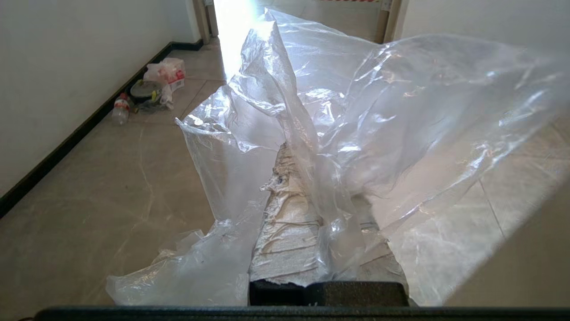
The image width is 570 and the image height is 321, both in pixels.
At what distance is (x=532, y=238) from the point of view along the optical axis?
2.743 feet

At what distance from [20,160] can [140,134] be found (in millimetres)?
389

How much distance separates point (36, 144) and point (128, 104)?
39.3 cm

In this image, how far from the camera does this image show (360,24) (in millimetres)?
2110

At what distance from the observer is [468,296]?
0.72 metres

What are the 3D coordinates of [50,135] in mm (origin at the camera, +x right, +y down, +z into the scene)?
(-870, -100, 1067)

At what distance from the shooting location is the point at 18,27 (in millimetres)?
930

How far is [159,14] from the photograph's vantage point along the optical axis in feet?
5.45

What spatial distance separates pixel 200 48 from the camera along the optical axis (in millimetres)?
1840

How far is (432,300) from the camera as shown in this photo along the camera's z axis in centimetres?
71.1

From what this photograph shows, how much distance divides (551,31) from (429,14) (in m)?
0.62

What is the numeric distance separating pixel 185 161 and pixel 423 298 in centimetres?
87.9

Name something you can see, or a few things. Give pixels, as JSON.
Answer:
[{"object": "trash bag", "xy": [365, 111]}]

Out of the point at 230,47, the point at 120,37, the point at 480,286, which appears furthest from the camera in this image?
the point at 230,47

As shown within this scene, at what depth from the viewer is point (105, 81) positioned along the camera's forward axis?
130.7 cm

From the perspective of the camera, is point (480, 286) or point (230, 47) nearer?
point (480, 286)

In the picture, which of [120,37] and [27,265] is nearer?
[27,265]

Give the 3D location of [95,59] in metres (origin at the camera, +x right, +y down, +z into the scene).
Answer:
(-0.818, -0.444, 1.243)
